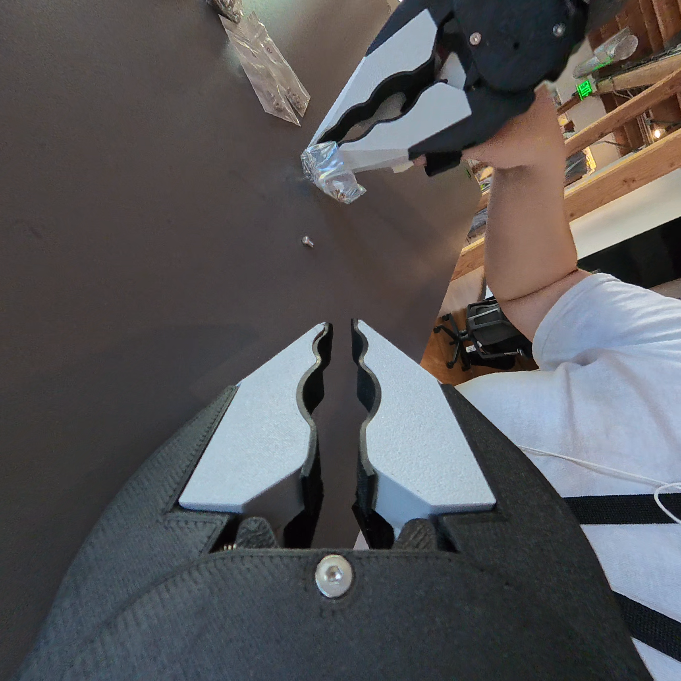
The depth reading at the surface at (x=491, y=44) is 19 cm.
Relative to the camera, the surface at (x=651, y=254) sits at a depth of 406 cm.
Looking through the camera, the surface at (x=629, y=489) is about 18 cm away.
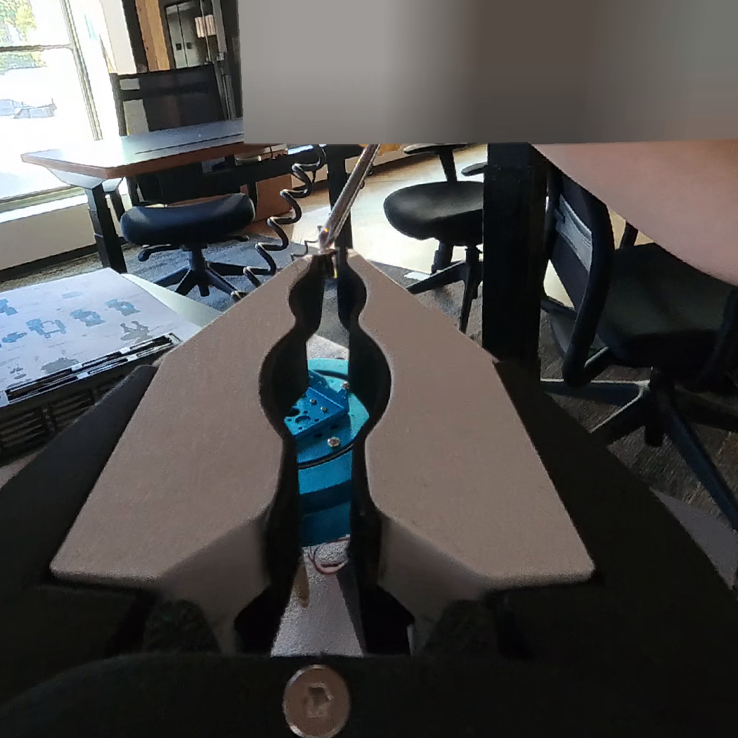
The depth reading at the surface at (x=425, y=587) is 7 cm.
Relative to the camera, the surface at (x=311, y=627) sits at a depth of 27 cm.
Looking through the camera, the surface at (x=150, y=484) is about 8 cm away.
